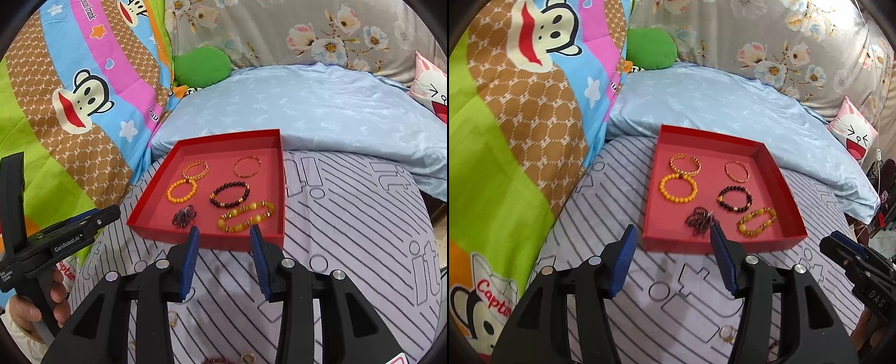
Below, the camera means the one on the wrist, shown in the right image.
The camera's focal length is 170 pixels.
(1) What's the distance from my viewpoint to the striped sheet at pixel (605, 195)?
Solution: 25.8 centimetres.
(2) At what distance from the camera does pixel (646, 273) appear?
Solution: 19.0 centimetres.
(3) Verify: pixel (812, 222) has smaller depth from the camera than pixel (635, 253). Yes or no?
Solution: No.
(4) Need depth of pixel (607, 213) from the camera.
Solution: 23.8 centimetres.
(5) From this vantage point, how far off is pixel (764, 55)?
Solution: 72.0 centimetres.
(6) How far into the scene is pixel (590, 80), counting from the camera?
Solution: 26.6 centimetres.
